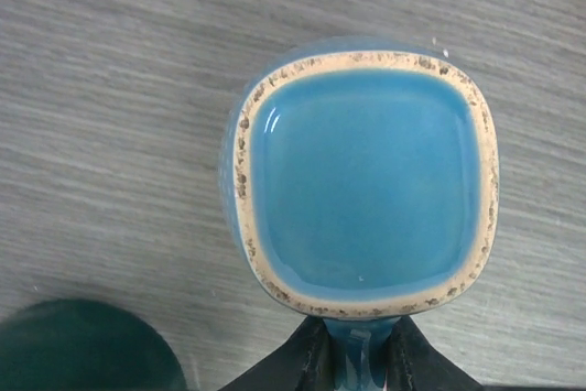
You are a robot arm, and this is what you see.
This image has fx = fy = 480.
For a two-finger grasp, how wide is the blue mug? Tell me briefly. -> About 0.053 metres across.
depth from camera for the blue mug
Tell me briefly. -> 0.086 metres, roughly.
